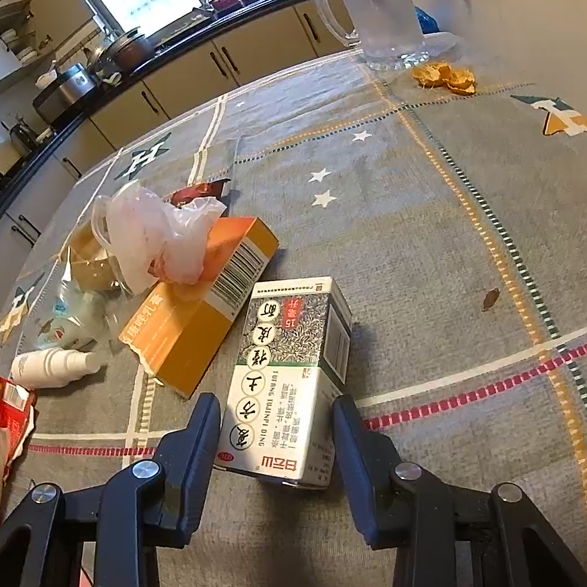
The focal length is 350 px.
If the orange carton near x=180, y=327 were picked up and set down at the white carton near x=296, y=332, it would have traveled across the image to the right.
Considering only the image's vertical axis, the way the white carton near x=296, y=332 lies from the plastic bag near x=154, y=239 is down.
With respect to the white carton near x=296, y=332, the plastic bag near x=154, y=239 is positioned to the left in the frame.
